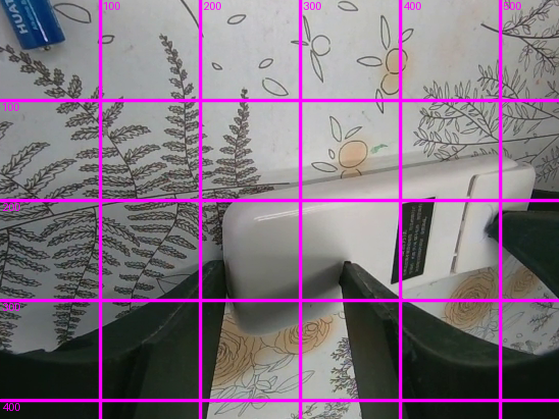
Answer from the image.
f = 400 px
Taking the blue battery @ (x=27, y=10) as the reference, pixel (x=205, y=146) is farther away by 3.7 cm.
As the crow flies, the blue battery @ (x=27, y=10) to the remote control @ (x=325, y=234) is 10.3 cm.
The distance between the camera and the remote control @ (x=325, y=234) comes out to 13.9 cm.
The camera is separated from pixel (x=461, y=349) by 6.8 cm.
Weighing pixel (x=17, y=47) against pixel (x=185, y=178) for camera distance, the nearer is pixel (x=17, y=47).
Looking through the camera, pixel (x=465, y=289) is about 21.4 cm away.
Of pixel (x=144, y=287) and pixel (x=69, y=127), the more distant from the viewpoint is pixel (x=144, y=287).
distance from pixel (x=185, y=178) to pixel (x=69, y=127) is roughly 3.6 cm
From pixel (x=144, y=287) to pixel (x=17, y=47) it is 8.1 cm.
